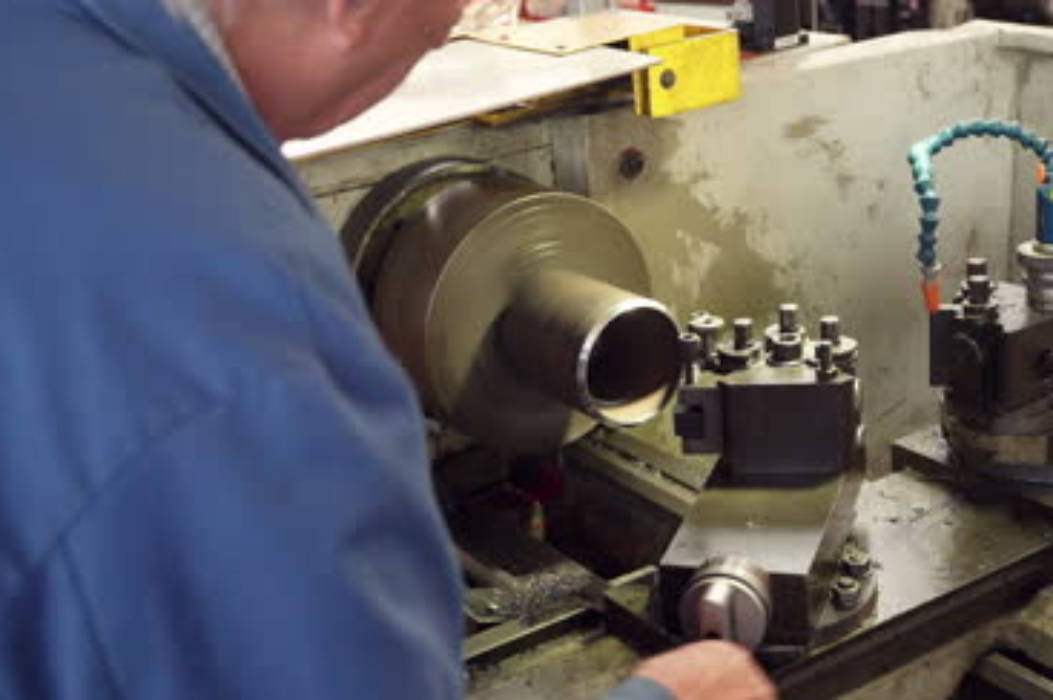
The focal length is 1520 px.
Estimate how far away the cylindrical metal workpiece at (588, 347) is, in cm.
131.6
